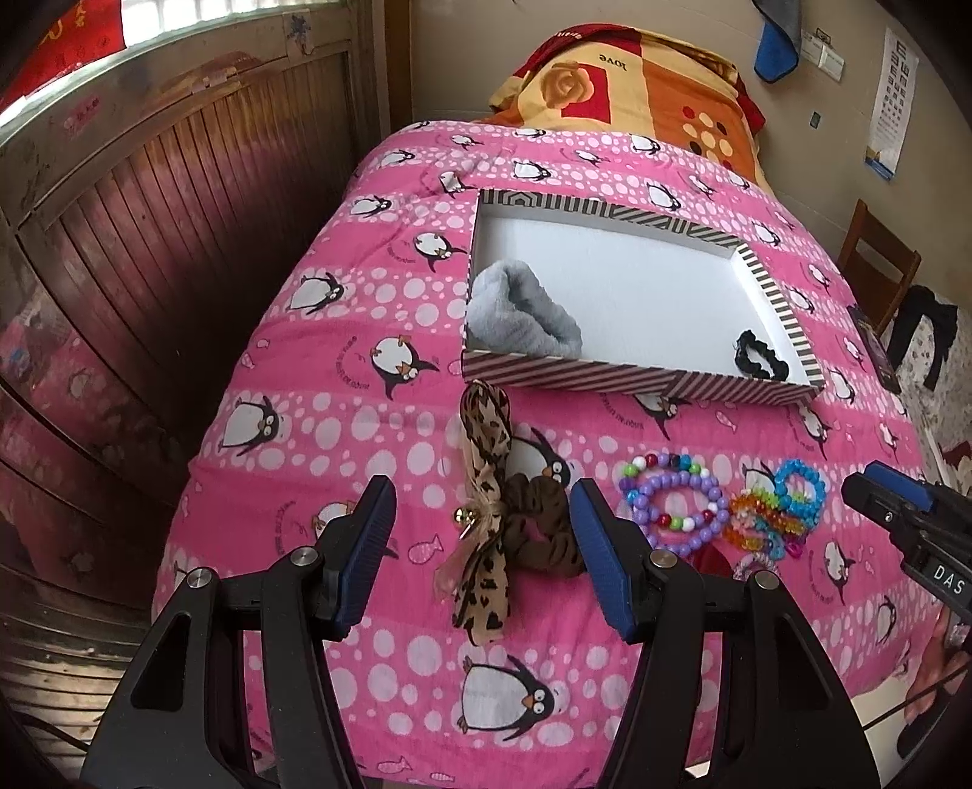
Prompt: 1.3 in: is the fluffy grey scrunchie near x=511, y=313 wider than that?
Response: yes

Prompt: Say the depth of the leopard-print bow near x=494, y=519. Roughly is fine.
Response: Relative to the camera, the leopard-print bow near x=494, y=519 sits at a depth of 8 in.

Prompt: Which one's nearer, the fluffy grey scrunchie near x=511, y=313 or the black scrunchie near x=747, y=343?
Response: Measured from the camera, the closer of the fluffy grey scrunchie near x=511, y=313 and the black scrunchie near x=747, y=343 is the fluffy grey scrunchie.

